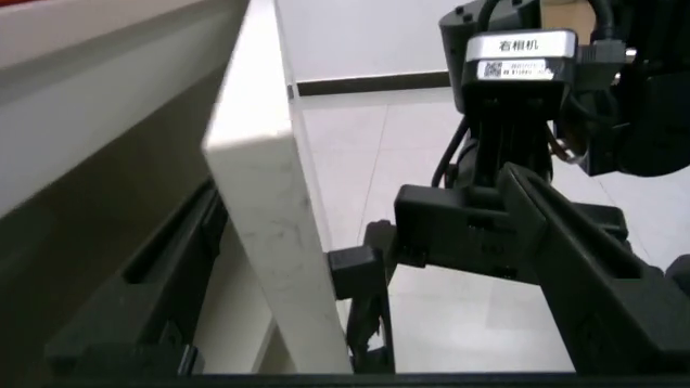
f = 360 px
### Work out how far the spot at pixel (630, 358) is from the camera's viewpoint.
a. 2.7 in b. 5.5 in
a

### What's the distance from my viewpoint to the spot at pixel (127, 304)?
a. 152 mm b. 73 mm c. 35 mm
b

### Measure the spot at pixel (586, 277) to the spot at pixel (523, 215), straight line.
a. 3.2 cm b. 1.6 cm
a

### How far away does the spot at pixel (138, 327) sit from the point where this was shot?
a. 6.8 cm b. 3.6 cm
a

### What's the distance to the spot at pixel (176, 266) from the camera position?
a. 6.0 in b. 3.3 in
b

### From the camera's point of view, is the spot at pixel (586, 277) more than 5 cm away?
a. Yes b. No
a

